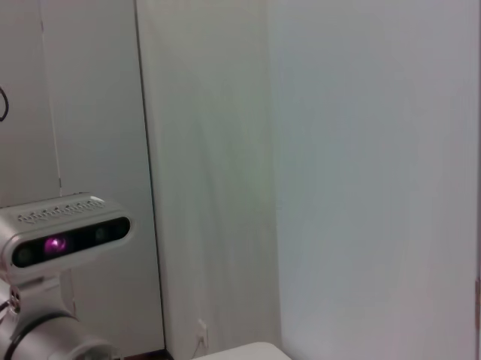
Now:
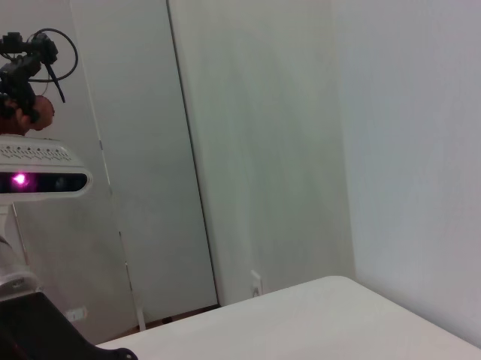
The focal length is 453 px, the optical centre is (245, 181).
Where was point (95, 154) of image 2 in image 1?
[53, 192]
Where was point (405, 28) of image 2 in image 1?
[325, 140]
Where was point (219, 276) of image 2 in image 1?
[168, 321]
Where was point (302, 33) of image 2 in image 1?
[256, 107]
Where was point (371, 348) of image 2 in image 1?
out of view
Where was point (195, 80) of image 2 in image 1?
[159, 129]
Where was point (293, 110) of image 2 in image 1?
[245, 174]
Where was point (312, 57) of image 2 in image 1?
[263, 130]
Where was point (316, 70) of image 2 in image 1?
[266, 142]
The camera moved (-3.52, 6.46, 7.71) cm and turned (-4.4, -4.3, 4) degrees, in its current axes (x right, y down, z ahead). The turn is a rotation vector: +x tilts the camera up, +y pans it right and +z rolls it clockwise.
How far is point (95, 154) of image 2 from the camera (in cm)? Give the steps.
In image 1: (53, 192)
Lens distortion: small
Corrected for the turn = (53, 192) rotated by (4.4, 4.3, -4) degrees = (92, 169)
Parallax in y = 169 - 154 = 15 px
Pixels from centre = 169 - 181 = -12 px
Depth = (focal length * move down - pixels from centre * move ahead) / parallax = (453 * 6.46 - (-12) * 7.71) / 15 = (2926.38 - (-92.52)) / 15 = 3018.9 / 15 = 201.3 cm
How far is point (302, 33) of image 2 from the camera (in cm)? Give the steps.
In image 1: (256, 107)
Lens distortion: small
Corrected for the turn = (256, 107) rotated by (4.4, 4.3, -4) degrees = (284, 69)
Parallax in y = 69 - 33 = 36 px
Pixels from centre = 69 - 181 = -112 px
Depth = (focal length * move down - pixels from centre * move ahead) / parallax = (453 * 6.46 - (-112) * 7.71) / 36 = (2926.38 - (-863.52)) / 36 = 3789.9 / 36 = 105.3 cm
